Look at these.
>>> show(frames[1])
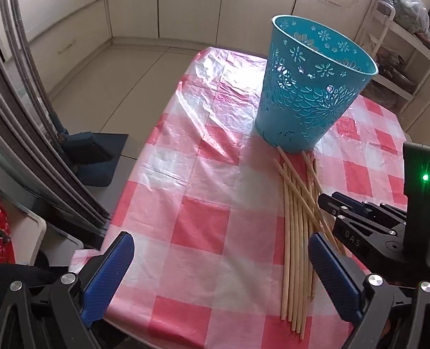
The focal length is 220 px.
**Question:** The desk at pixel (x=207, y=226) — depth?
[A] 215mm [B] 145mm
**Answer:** [A]

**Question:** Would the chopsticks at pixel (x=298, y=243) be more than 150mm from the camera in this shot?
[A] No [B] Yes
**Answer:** [B]

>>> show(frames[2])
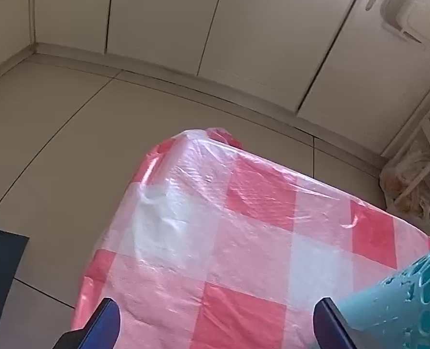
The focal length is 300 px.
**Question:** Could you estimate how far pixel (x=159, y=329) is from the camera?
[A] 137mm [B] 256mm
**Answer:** [A]

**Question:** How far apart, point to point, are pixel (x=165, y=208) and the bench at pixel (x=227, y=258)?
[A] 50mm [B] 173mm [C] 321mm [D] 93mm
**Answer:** [A]

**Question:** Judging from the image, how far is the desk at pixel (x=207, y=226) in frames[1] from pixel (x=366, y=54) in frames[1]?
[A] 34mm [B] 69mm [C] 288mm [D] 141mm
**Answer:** [C]

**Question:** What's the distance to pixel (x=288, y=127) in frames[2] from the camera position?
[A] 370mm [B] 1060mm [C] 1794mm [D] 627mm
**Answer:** [B]

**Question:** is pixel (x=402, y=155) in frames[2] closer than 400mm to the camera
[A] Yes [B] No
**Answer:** [B]

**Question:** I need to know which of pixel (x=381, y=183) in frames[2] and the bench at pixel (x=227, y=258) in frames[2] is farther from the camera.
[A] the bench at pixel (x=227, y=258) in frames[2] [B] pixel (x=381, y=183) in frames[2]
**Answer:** [B]

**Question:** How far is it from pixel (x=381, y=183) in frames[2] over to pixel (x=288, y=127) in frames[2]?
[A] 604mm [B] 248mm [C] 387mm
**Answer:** [C]

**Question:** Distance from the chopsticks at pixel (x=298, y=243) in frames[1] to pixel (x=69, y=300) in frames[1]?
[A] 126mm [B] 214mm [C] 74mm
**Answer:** [B]

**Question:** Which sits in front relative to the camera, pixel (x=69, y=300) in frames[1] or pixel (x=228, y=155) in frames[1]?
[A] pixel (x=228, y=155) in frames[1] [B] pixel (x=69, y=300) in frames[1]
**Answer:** [B]

